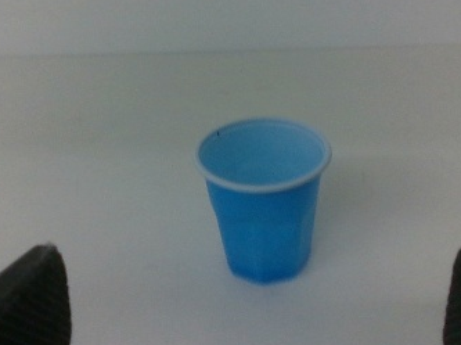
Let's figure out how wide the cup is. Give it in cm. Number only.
5.9
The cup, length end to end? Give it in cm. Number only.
8.9
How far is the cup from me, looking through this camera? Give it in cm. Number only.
35.4
